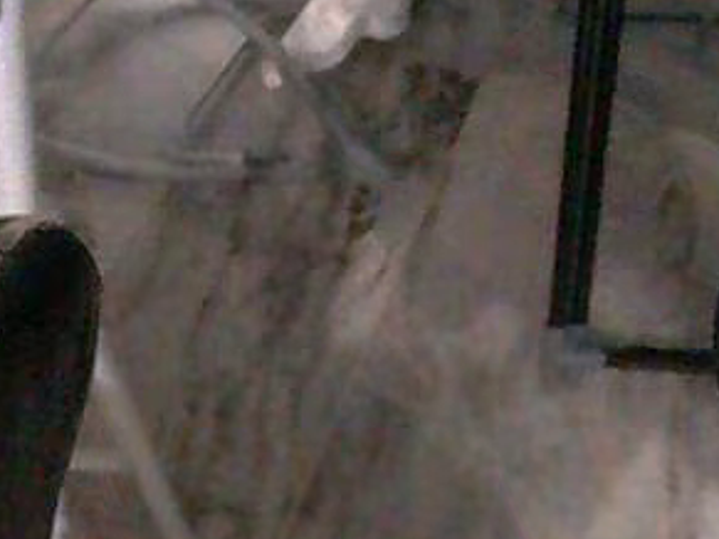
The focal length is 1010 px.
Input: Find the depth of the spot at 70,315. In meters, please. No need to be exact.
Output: approximately 0.09 m
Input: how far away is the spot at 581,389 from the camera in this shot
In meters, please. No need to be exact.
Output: approximately 0.95 m
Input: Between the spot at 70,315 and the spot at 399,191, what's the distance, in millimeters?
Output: approximately 1070 mm
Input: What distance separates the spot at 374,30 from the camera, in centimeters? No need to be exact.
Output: approximately 112 cm
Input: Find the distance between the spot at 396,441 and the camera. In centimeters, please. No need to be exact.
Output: approximately 92 cm
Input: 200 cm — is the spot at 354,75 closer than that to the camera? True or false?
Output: true
